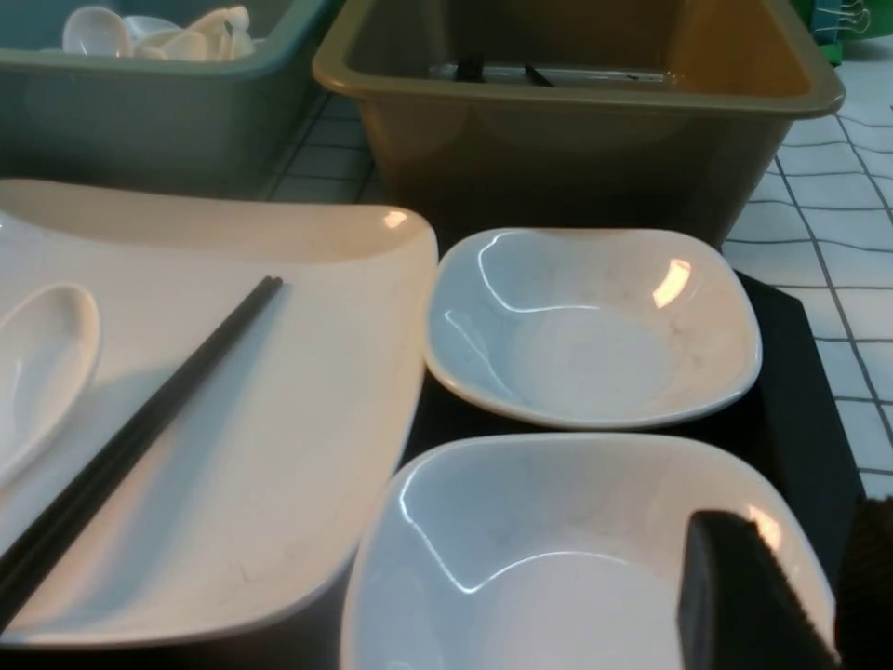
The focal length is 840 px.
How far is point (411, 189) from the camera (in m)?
0.43
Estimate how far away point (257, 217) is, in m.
0.42
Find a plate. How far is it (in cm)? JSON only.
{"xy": [595, 327], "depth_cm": 38.2}
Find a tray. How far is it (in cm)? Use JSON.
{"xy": [777, 426], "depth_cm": 30.6}
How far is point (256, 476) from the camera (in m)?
0.30
